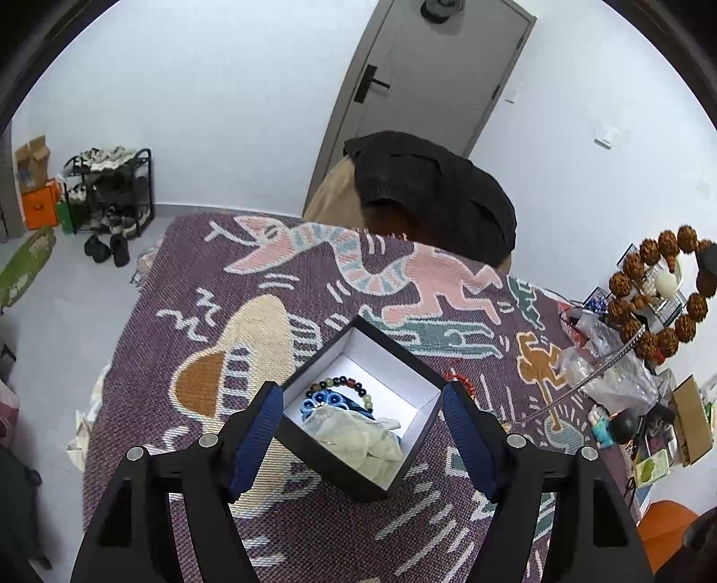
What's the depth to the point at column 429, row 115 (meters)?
Close to 1.26m.
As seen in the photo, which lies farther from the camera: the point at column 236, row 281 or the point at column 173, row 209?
The point at column 173, row 209 is more distant.
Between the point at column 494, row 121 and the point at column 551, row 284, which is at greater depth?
Farther: the point at column 494, row 121
